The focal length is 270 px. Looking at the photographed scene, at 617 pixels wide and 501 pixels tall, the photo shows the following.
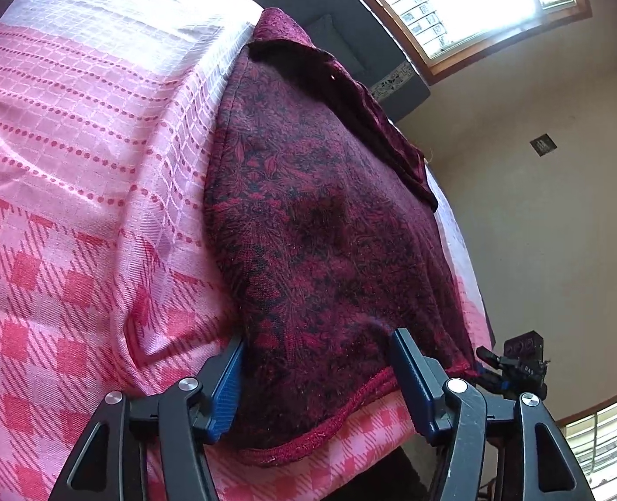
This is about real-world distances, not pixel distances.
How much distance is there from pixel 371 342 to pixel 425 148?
2.178 m

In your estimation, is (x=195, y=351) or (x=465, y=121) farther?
(x=465, y=121)

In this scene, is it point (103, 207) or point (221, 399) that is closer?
point (221, 399)

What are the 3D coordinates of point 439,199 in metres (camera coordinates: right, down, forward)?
(0.408, -0.162, 0.761)

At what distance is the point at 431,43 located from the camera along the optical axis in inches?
52.41

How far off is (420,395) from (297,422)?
5.8 cm

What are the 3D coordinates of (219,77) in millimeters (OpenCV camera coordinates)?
(-76, -146, 183)

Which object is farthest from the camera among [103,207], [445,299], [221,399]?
[445,299]

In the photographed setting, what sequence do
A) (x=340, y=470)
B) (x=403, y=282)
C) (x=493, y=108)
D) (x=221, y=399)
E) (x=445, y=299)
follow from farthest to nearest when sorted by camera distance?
(x=493, y=108) → (x=445, y=299) → (x=403, y=282) → (x=340, y=470) → (x=221, y=399)

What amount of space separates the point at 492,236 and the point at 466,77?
3.812ft

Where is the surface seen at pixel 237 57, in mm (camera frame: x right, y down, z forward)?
(-78, -205, 224)

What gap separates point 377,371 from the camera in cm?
16.8

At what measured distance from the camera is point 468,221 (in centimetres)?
174.3

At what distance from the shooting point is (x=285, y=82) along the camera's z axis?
24.4cm

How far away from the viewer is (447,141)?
187.4 centimetres

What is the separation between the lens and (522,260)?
1354 millimetres

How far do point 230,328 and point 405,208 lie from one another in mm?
283

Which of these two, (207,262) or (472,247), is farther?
(472,247)

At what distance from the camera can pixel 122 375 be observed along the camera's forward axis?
7.3 centimetres

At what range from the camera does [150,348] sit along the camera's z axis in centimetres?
8.6

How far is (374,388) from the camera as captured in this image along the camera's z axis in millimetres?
156

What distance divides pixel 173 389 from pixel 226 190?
10.2 cm

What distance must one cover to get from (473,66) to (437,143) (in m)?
0.755
